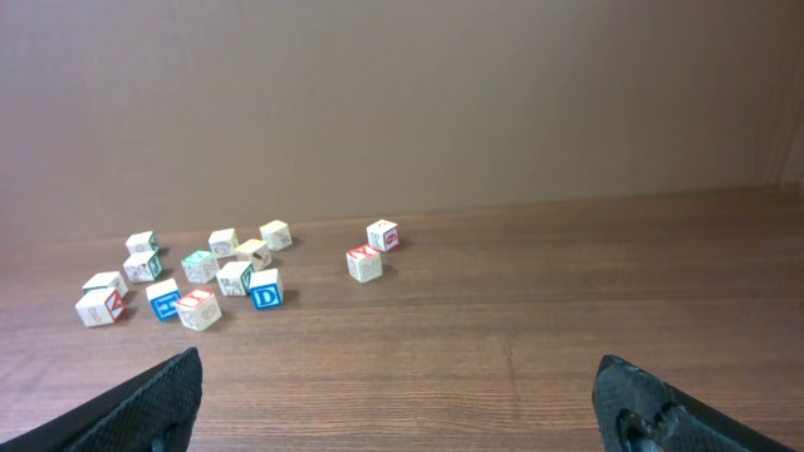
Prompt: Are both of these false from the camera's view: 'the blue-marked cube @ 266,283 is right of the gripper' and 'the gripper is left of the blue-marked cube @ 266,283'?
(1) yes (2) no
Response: 1

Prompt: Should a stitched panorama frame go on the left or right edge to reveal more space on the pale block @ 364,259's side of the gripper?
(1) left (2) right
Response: 1

